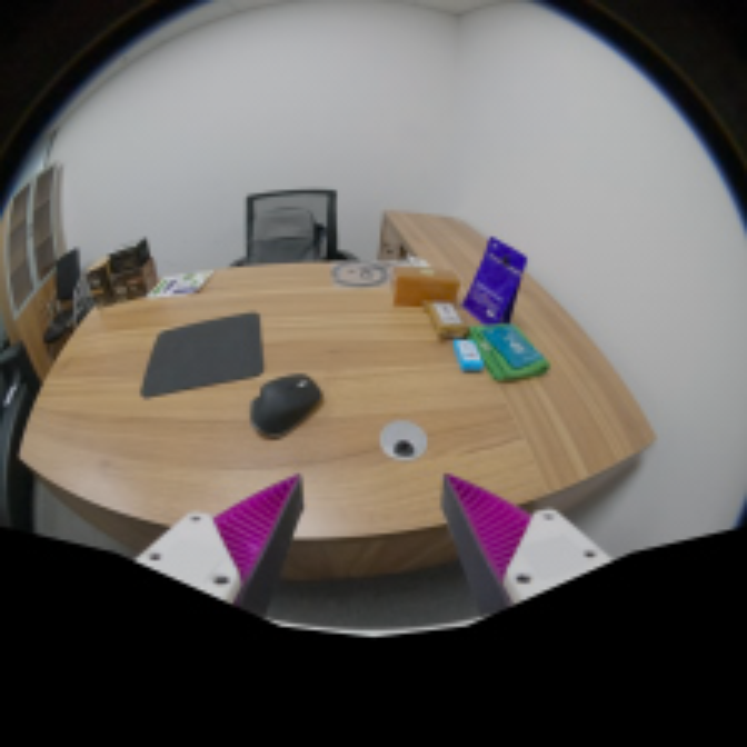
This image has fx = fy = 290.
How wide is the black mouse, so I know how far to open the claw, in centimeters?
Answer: approx. 6.7 centimeters
